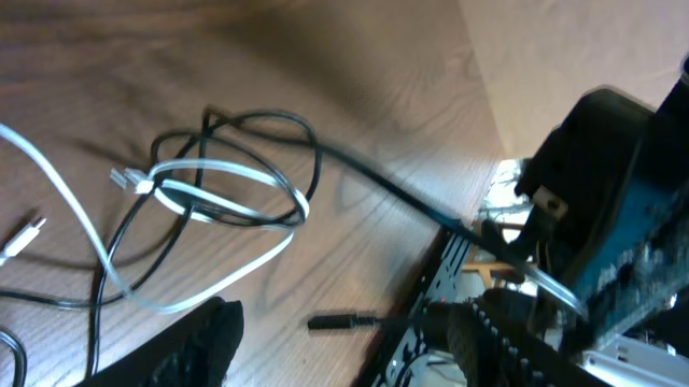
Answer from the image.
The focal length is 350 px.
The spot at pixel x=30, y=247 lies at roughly 20.1 centimetres from the camera.
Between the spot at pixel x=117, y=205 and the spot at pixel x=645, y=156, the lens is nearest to the spot at pixel x=645, y=156.
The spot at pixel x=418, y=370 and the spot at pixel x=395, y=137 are 31.4 centimetres apart.
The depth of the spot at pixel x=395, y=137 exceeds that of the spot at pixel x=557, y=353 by 43.5 centimetres.
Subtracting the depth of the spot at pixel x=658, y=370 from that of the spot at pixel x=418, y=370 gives 13.7 centimetres.
